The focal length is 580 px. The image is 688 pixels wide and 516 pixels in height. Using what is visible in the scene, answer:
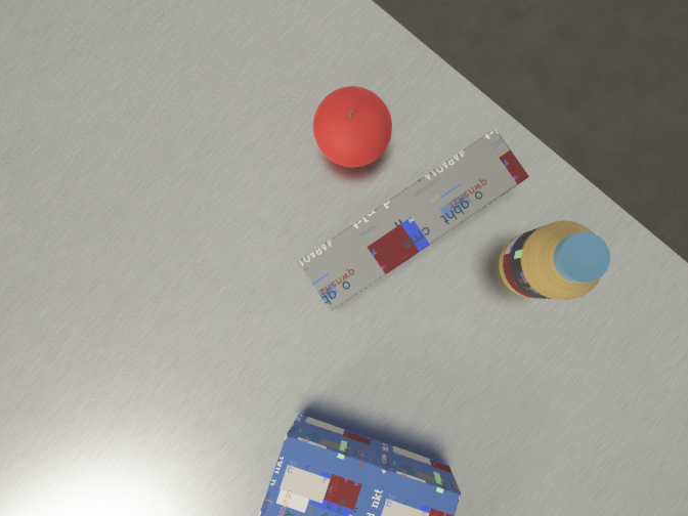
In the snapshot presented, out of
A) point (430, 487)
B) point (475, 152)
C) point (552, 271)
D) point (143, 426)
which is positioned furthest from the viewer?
point (143, 426)

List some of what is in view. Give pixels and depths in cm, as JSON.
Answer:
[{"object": "bottle", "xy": [554, 261], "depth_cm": 35.0}, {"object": "box", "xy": [413, 219], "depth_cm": 42.4}]

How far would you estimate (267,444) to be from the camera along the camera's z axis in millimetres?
460

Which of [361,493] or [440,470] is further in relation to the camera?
[440,470]

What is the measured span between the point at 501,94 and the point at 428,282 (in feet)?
2.838

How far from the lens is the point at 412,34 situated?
1.546 ft

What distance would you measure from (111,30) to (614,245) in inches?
17.45

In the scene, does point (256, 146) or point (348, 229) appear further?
point (256, 146)

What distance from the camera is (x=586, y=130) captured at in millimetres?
1187

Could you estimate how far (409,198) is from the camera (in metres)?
0.425

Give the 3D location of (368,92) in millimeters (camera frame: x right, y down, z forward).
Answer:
(18, -121, 424)

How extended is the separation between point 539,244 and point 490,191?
69 millimetres

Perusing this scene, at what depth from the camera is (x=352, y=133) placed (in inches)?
16.34

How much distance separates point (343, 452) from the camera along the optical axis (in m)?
0.396

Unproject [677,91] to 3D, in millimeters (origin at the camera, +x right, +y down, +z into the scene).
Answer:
(699, -349, 1182)

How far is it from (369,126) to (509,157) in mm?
106

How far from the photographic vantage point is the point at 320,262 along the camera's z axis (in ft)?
1.397

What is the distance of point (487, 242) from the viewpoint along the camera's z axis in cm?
45.9
